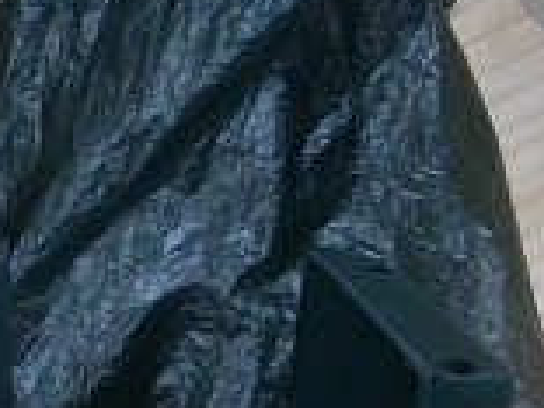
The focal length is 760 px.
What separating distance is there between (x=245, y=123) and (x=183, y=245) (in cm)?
3.0

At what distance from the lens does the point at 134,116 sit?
156 millimetres

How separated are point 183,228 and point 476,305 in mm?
52

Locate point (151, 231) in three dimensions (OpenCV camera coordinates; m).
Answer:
(-0.023, 0.005, 0.142)

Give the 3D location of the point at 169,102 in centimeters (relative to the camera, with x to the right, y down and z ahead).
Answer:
(-2.2, -2.1, 16.0)

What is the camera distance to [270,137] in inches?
6.10

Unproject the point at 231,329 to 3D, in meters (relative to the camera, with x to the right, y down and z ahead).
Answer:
(-0.007, 0.022, 0.134)

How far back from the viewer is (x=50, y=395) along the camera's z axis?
123 millimetres

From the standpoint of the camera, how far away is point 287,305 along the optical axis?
138 mm

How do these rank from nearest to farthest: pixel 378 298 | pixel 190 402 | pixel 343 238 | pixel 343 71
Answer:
pixel 378 298
pixel 190 402
pixel 343 238
pixel 343 71

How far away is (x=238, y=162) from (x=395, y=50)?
4.1 centimetres

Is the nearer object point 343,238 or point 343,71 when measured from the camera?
point 343,238

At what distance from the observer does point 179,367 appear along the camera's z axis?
0.128m

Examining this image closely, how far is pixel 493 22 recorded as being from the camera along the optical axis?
0.211 metres

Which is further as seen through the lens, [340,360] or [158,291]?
[158,291]

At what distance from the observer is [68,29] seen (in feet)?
0.516

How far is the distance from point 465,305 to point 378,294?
0.184ft

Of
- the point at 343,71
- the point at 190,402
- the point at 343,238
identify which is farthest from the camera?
the point at 343,71

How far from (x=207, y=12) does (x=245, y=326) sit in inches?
2.99

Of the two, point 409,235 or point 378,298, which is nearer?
point 378,298

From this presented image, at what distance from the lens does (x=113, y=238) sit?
140mm

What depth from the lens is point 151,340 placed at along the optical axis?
131 mm

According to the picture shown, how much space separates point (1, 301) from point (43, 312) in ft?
0.134
